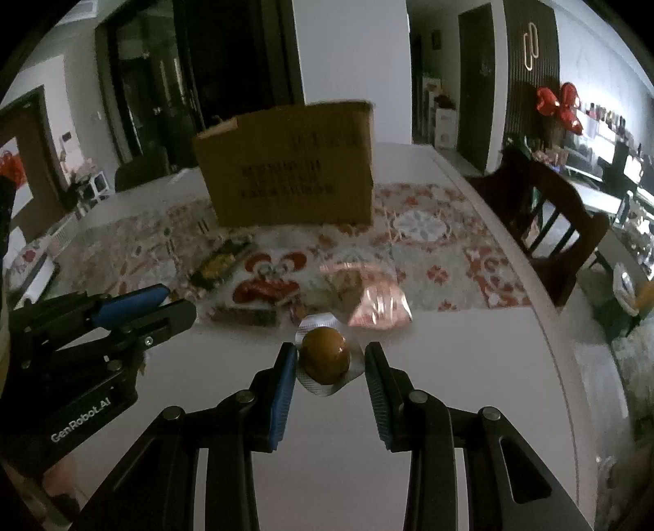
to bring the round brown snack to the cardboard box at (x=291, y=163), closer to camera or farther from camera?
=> farther
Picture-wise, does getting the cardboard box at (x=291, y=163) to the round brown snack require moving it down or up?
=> down
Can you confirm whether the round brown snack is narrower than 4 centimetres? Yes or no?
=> Yes
